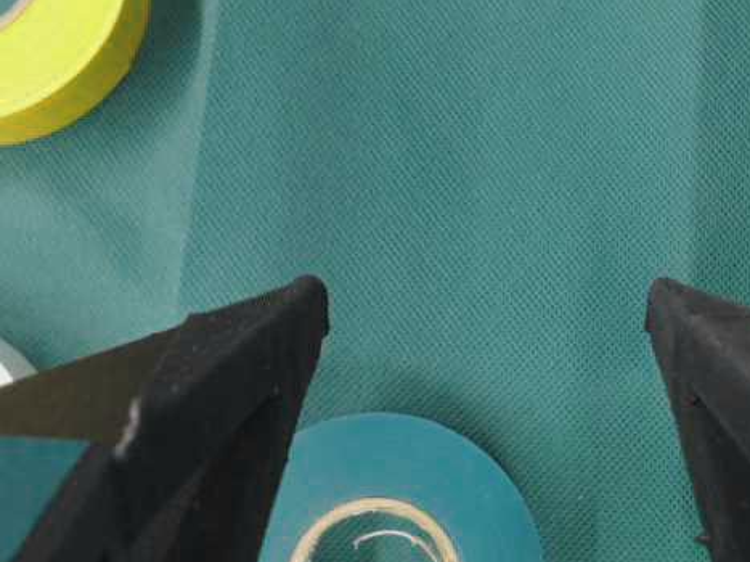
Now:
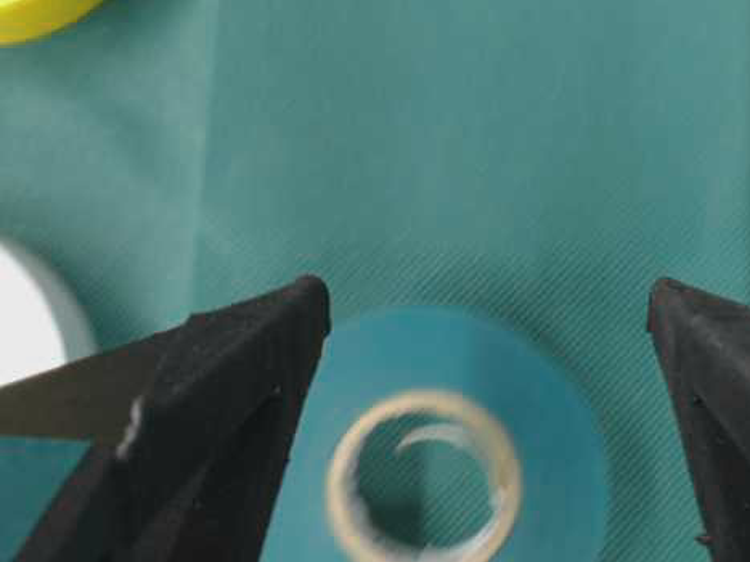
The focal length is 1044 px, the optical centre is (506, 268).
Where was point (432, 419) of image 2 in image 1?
[388, 520]
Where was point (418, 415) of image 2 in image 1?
[375, 515]
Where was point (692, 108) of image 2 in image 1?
[642, 228]
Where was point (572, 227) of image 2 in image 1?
[526, 336]
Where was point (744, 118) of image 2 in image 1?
[689, 239]
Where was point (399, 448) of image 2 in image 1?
[356, 542]
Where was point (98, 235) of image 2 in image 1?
[81, 329]
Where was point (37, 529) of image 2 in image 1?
on the gripper
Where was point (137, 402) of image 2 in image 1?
on the gripper
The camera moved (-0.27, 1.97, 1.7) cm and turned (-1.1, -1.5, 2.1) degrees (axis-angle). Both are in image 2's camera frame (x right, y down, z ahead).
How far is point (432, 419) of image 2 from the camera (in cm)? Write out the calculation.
In image 1: (388, 520)
Lens distortion: small
With the camera's turn undone = (388, 520) rotated by (1.1, 1.5, -2.1) degrees = (425, 502)
Shift in y = 502 - 419 = 83 px
Pixels from centre = 502 - 268 = 234 px
Depth = (focal length * move down - pixels from centre * move ahead) / shift = (1044 * 1.97 - 234 * 1.7) / 83 = (2056.68 - 397.8) / 83 = 1658.88 / 83 = 20.0 cm
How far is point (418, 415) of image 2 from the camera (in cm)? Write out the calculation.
In image 1: (375, 515)
Lens distortion: small
With the camera's turn undone = (375, 515) rotated by (1.1, 1.5, -2.1) degrees = (412, 497)
Shift in y = 497 - 415 = 82 px
Pixels from centre = 497 - 268 = 229 px
Depth = (focal length * move down - pixels from centre * move ahead) / shift = (1044 * 1.97 - 229 * 1.7) / 82 = (2056.68 - 389.3) / 82 = 1667.38 / 82 = 20.3 cm
